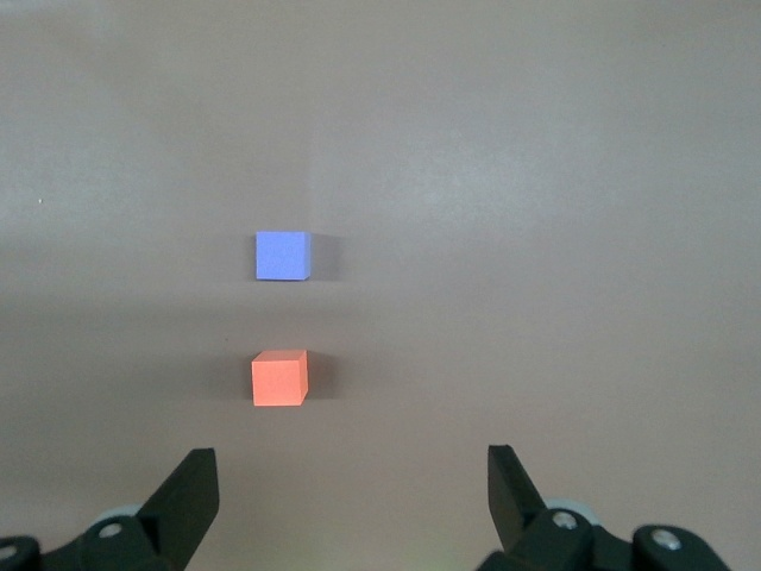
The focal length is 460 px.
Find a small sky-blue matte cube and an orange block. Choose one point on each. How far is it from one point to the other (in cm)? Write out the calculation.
Small sky-blue matte cube: at (283, 252), depth ≈ 57.1 cm
Orange block: at (278, 371), depth ≈ 59.2 cm
Offset in the image plane ≈ 15.2 cm
Depth offset = 59.2 - 57.1 = 2.1 cm
Total distance = √(offset in the image plane² + depth offset²) = √(15.2² + 2.1²) = 15.3 cm
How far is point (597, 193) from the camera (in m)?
0.624
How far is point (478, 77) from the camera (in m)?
0.607
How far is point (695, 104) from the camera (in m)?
0.610
